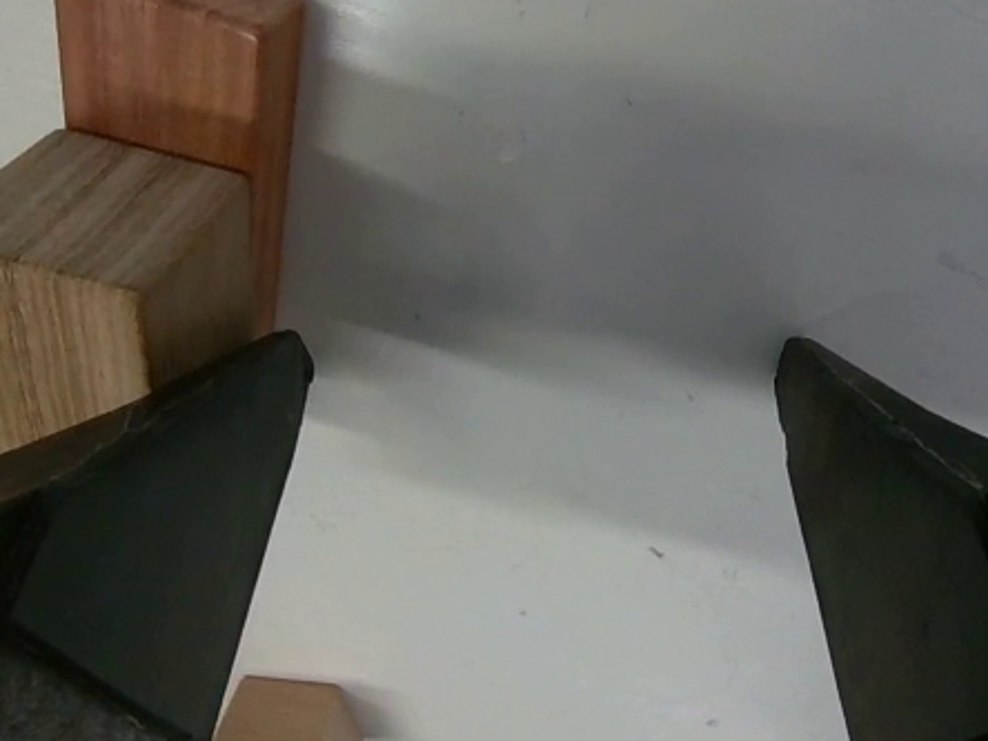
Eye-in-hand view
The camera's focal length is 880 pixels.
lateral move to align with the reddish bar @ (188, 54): 4.6 cm to the left
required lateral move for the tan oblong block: Left
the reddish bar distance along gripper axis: 1.4 cm
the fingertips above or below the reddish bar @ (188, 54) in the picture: Below
